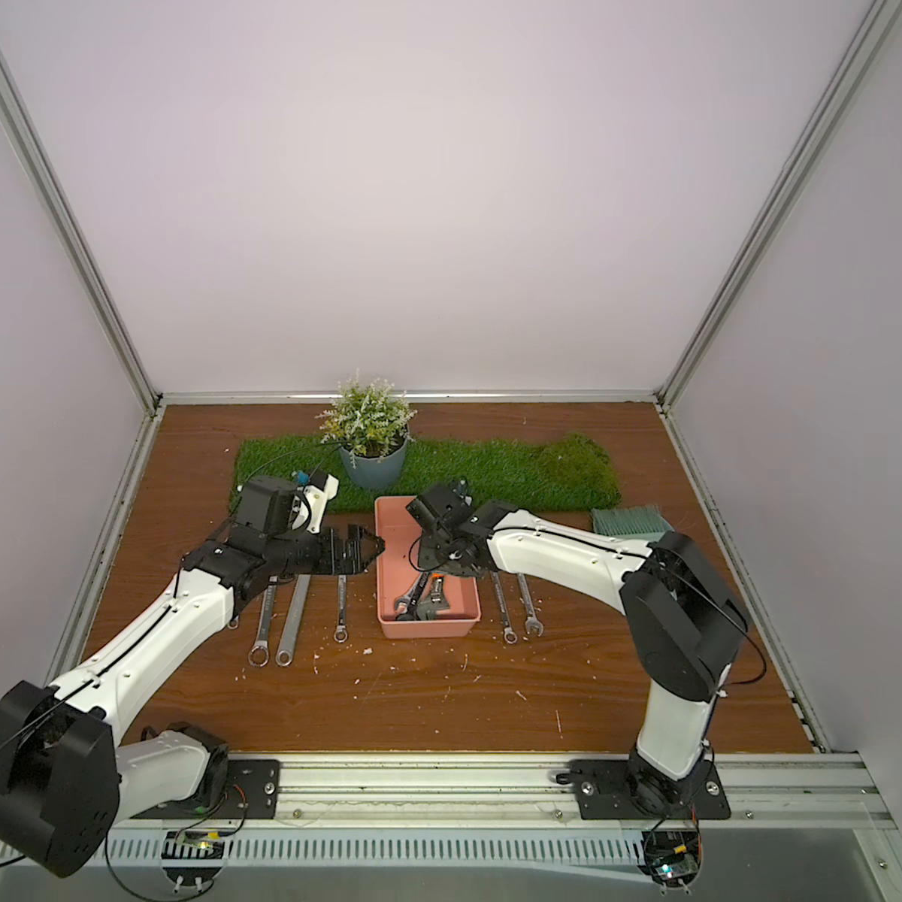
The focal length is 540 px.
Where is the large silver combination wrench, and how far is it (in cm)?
(285, 655), 86.5 cm
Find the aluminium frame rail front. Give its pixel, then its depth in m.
(415, 794), 0.755 m
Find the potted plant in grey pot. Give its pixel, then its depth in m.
(369, 419), 0.949 m
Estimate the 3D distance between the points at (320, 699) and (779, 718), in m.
0.69
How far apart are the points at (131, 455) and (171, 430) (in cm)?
10.3
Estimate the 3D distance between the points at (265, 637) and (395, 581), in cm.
23.3
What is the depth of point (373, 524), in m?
0.93
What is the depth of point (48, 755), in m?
0.46
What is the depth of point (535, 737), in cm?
79.3
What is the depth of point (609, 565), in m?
0.52
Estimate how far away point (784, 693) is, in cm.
83.4
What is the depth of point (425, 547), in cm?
83.7
